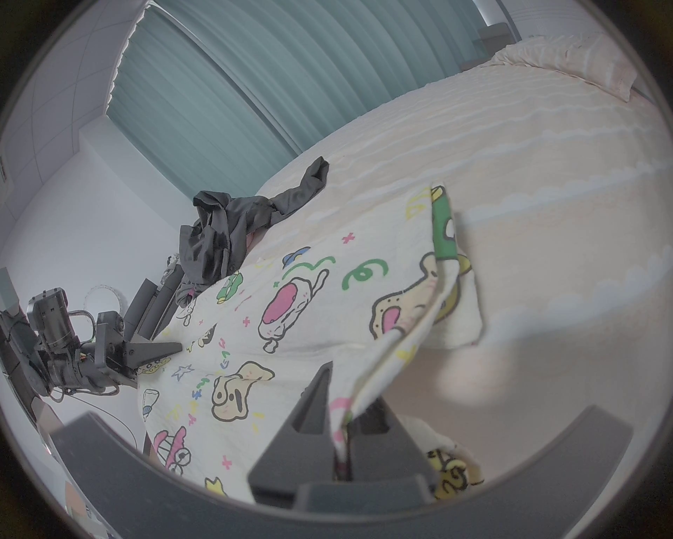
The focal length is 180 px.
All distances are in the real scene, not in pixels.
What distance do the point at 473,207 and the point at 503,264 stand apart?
5.2 centimetres

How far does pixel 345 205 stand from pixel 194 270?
13.96 inches

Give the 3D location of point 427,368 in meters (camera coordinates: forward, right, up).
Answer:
(0.069, 0.041, -0.044)

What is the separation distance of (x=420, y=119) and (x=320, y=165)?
0.744 ft

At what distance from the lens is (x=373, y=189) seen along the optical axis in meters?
0.198

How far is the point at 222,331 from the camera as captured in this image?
0.131m

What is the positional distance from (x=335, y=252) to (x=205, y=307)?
18.6cm

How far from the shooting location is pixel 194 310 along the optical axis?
18.4 cm

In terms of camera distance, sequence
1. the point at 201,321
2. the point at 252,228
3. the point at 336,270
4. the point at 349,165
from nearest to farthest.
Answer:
1. the point at 336,270
2. the point at 201,321
3. the point at 349,165
4. the point at 252,228

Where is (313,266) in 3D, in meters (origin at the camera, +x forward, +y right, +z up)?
(0.104, -0.013, 0.002)

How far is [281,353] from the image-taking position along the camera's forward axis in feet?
0.313

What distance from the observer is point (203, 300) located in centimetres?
19.6

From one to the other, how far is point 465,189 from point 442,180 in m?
0.031

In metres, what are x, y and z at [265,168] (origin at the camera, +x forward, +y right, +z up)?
(1.522, -0.664, 0.954)

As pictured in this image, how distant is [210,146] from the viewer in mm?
1340

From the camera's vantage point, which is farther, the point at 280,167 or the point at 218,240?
the point at 280,167

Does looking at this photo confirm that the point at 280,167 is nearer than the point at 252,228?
No

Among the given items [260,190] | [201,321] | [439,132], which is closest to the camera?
[201,321]

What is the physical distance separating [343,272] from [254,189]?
80.03 inches

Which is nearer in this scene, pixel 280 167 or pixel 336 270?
pixel 336 270

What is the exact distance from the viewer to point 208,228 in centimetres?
32.1

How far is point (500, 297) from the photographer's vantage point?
0.064 m

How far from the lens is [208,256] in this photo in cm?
30.8
